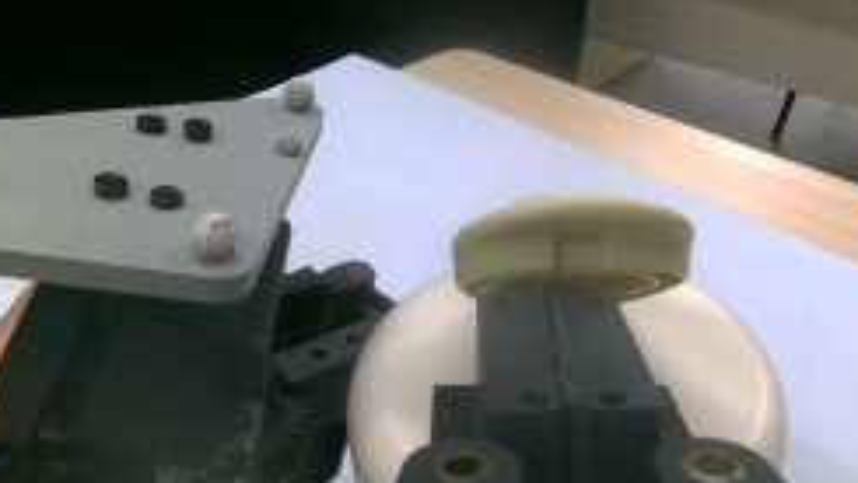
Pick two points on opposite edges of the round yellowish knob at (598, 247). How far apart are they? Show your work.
True span ≈ 3.1 cm
Opposite edges: (457, 244), (688, 250)
Span in pixels = √((688 - 457)² + (250 - 244)²) = 231 px
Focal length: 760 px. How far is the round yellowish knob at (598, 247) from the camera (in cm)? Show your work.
Depth = focal length · true span / span in pixels = 760 · 3.1 / 231 = 10.2 cm
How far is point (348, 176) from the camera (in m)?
0.415
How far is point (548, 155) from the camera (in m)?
0.423
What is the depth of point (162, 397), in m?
0.107
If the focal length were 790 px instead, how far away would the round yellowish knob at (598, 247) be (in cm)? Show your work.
Depth = focal length · true span / span in pixels = 790 · 3.1 / 231 = 10.6 cm
